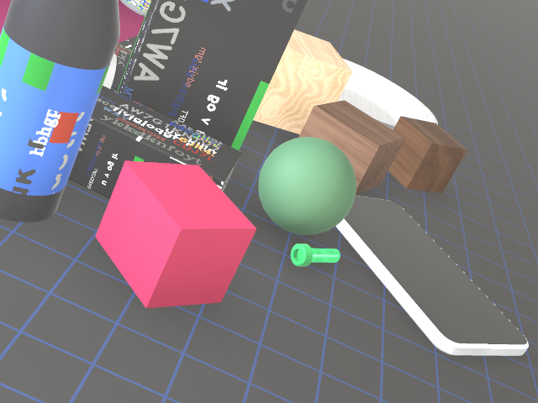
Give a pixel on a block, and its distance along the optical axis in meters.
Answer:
[173, 234], 0.362 meters

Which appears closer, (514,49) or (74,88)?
(74,88)

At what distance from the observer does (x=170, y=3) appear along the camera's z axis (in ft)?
1.477

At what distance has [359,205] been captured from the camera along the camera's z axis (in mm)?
556

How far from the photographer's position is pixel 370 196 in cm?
60.1

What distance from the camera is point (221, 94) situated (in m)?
0.477

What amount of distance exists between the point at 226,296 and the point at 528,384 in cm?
17.7

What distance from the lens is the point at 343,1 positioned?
1179 mm

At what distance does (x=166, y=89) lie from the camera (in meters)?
0.473

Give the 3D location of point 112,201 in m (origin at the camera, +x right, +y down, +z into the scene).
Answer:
(-0.073, 0.000, 0.398)

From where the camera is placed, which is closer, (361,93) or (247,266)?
(247,266)

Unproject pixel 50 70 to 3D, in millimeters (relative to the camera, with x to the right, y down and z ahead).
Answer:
(-92, -55, 357)

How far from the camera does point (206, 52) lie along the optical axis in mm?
464

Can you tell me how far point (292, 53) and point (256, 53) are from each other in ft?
0.488

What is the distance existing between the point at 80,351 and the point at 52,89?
0.111m

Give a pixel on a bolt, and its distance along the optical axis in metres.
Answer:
(313, 255), 0.467 metres

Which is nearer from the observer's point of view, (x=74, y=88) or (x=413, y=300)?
(x=74, y=88)

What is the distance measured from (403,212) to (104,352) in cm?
28.9

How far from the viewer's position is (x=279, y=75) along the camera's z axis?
0.619 meters
